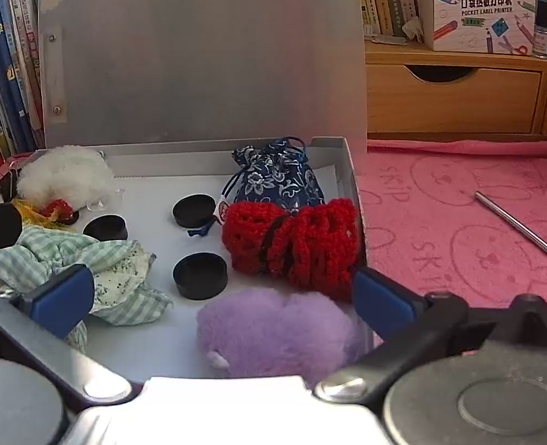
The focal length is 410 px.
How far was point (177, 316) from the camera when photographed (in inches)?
9.21

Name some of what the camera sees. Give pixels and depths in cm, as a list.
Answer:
- blue floral pouch [276, 175]: 29.2 cm
- purple plush [276, 332]: 18.1 cm
- open grey box [348, 172]: 30.3 cm

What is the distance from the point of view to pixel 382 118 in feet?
1.245

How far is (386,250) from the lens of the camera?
0.895 feet

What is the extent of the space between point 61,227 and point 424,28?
1.267 ft

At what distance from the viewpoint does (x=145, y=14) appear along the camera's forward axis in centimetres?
32.9

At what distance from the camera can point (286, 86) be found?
34.3cm

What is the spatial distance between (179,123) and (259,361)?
26.5 centimetres

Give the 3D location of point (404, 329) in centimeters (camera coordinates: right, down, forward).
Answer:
(2.7, 2.2, 8.0)

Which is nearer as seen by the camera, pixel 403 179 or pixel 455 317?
pixel 455 317

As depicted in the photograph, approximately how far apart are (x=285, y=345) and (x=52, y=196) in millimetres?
236

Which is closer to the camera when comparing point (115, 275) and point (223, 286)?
point (115, 275)

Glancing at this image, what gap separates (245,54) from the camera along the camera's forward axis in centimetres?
33.9

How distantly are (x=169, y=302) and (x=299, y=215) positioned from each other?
0.296ft

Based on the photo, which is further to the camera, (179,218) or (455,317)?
(179,218)

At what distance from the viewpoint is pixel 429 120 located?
37.5 cm

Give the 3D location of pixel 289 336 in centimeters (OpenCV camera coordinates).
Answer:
(0.8, 5.1, 17.8)

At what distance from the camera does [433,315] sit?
84 mm
